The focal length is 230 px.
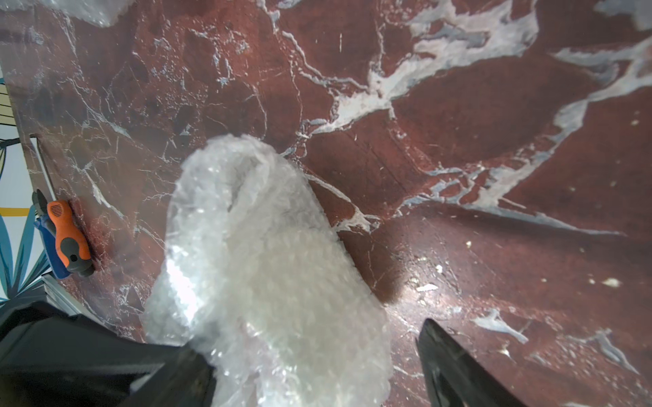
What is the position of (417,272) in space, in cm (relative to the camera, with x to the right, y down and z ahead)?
(6.0, 4.1, 14.1)

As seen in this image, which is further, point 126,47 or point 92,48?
point 92,48

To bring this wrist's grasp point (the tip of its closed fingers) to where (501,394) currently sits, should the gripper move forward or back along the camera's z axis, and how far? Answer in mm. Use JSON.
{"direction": "back", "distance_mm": 35}

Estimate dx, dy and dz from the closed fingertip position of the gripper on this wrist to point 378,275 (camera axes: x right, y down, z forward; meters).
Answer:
(0.039, -0.004, 0.058)

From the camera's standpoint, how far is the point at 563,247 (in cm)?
10.9

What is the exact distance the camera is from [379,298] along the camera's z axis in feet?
0.52

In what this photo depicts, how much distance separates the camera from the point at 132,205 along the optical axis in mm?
267

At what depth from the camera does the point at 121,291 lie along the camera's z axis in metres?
0.34

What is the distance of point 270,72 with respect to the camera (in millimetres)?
152

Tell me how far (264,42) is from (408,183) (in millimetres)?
124

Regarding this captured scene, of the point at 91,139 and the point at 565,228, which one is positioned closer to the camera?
the point at 565,228

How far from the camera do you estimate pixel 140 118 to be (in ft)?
0.73

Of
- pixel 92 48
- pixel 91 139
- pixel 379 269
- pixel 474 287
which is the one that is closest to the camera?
pixel 474 287

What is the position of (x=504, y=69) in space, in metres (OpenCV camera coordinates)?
(0.083, -0.055, 0.103)

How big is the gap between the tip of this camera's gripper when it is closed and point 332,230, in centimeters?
7.0

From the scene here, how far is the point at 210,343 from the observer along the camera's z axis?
81 mm

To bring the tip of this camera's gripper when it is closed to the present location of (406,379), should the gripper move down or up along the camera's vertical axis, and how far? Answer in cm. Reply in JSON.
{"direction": "down", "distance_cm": 6.8}

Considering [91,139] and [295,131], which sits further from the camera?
[91,139]

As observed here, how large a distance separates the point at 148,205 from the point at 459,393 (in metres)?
0.30

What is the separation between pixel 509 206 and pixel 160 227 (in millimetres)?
304

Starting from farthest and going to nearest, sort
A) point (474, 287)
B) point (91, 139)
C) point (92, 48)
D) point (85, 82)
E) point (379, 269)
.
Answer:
1. point (91, 139)
2. point (85, 82)
3. point (92, 48)
4. point (379, 269)
5. point (474, 287)

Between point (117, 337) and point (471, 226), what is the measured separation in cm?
17.9

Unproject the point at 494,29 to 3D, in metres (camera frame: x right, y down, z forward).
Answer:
(0.077, -0.070, 0.101)

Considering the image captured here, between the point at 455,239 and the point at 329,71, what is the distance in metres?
0.12

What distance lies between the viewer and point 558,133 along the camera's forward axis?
0.10 m

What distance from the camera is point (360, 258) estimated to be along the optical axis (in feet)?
0.51

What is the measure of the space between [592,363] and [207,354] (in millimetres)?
181
